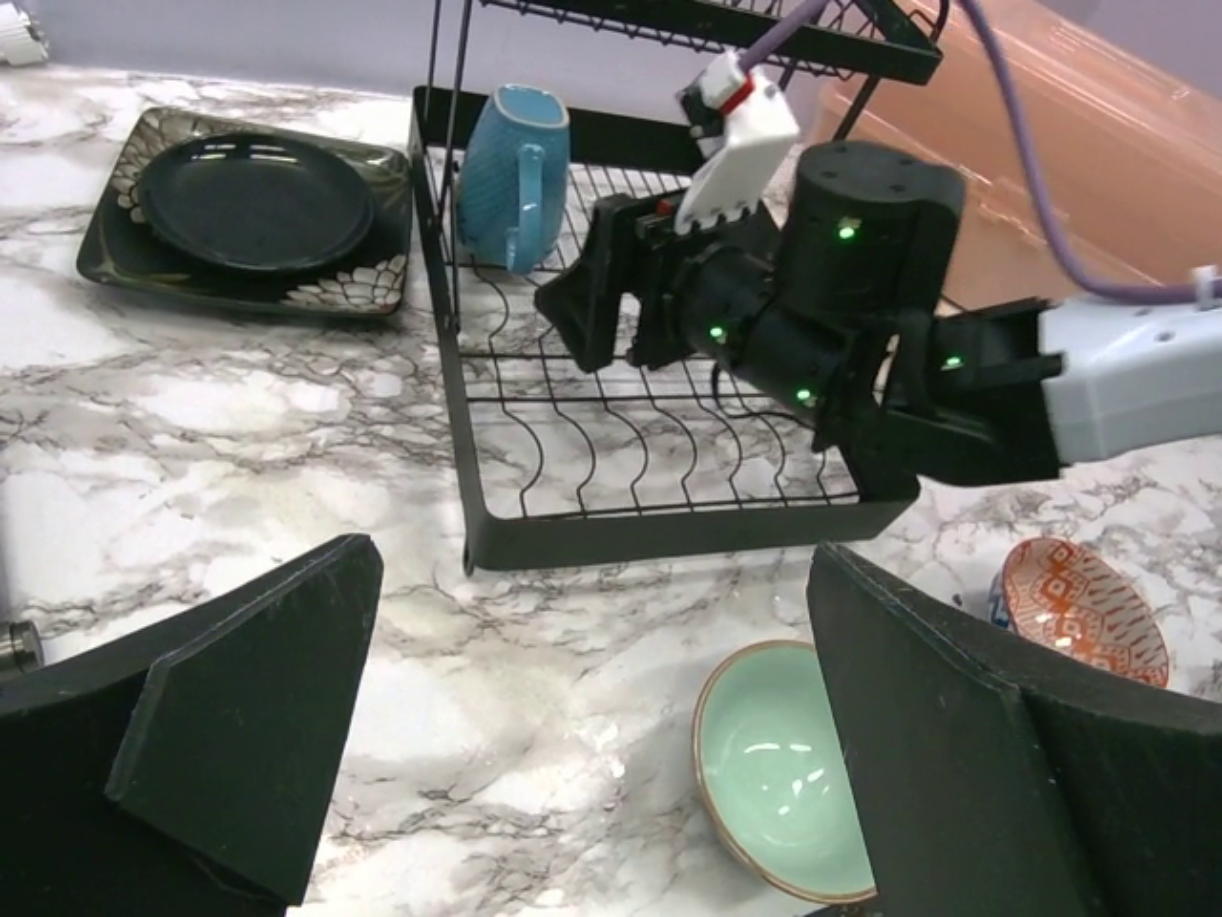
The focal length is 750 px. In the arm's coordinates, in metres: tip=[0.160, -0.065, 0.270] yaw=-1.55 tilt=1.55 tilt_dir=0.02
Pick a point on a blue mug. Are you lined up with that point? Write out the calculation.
Blue mug: at (510, 191)
Spot straight below the gripper: (449, 845)
Gap right in the image ~ -0.023 m (measured parallel to the ground, though from here the point appears right of the landing spot)
Gap up in the image ~ 0.379 m
Image right, in the arm's axes = (cos(yaw), sin(yaw)) = (cos(-1.55), sin(-1.55)) = (0.021, -1.000)
Image up, in the arm's axes = (-sin(yaw), cos(yaw)) = (1.000, 0.021)
Move = gap right * image right + gap up * image up = -0.023 * (0.021, -1.000) + 0.379 * (1.000, 0.021) = (0.379, 0.031) m
Target = tip + move = (0.160, -0.065) + (0.379, 0.031) = (0.539, -0.034) m
Length of the move = sqrt(0.379**2 + 0.031**2) = 0.380 m
Lined up (within 0.02 m)? 0.380 >= 0.02, so no
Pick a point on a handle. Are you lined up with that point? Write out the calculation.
Handle: at (524, 239)
Spot straight below the gripper: (449, 845)
Gap right in the image ~ -0.009 m (measured parallel to the ground, though from here the point appears right of the landing spot)
Gap up in the image ~ 0.349 m
Image right, in the arm's axes = (cos(yaw), sin(yaw)) = (cos(-1.55), sin(-1.55)) = (0.021, -1.000)
Image up, in the arm's axes = (-sin(yaw), cos(yaw)) = (1.000, 0.021)
Move = gap right * image right + gap up * image up = -0.009 * (0.021, -1.000) + 0.349 * (1.000, 0.021) = (0.349, 0.016) m
Target = tip + move = (0.160, -0.065) + (0.349, 0.016) = (0.509, -0.049) m
Length of the move = sqrt(0.349**2 + 0.016**2) = 0.349 m
Lined up (within 0.02 m)? 0.349 >= 0.02, so no
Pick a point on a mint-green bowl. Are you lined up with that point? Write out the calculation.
Mint-green bowl: at (770, 763)
Spot straight below the gripper: (449, 845)
Gap right in the image ~ 0.162 m
Gap up in the image ~ 0.048 m
Image right, in the arm's axes = (cos(yaw), sin(yaw)) = (cos(-1.55), sin(-1.55)) = (0.021, -1.000)
Image up, in the arm's axes = (-sin(yaw), cos(yaw)) = (1.000, 0.021)
Move = gap right * image right + gap up * image up = 0.162 * (0.021, -1.000) + 0.048 * (1.000, 0.021) = (0.051, -0.161) m
Target = tip + move = (0.160, -0.065) + (0.051, -0.161) = (0.211, -0.226) m
Length of the move = sqrt(0.051**2 + (-0.161)**2) = 0.169 m
Lined up (within 0.02 m)? 0.169 >= 0.02, so no
